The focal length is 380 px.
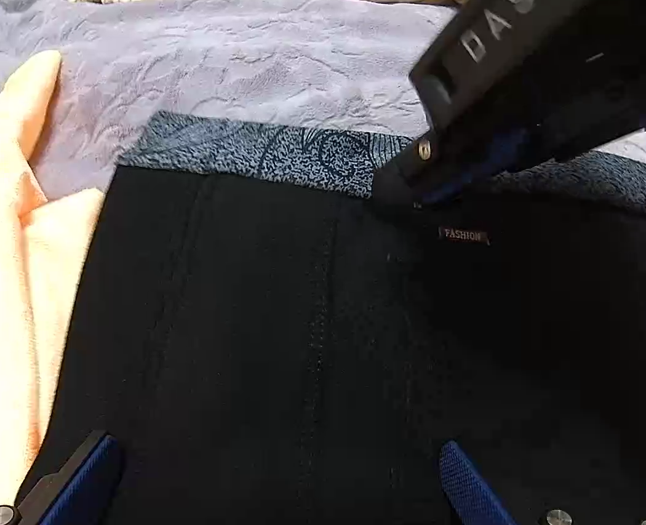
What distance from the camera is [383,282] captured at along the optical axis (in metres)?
0.126

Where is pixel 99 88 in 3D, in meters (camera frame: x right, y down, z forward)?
(-0.129, -0.113, 0.186)

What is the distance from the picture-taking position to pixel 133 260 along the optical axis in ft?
0.416

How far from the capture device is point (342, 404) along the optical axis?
0.108 meters

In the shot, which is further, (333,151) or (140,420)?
(333,151)

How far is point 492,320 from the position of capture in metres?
0.122

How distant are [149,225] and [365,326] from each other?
8.8cm

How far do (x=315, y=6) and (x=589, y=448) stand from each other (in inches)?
11.81

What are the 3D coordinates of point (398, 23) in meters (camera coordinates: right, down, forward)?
(0.057, -0.169, 0.225)

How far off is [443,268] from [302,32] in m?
0.175

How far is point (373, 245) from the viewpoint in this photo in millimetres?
132

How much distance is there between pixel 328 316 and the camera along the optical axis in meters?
0.120

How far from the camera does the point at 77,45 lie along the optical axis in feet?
0.740

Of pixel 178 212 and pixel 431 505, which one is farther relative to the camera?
pixel 178 212

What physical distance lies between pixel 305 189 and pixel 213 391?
0.081m

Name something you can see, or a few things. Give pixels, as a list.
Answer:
- bed [250, 61]
- patterned waistband [275, 156]

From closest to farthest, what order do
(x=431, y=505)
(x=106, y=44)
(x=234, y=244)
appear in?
(x=431, y=505)
(x=234, y=244)
(x=106, y=44)

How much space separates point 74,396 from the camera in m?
0.105
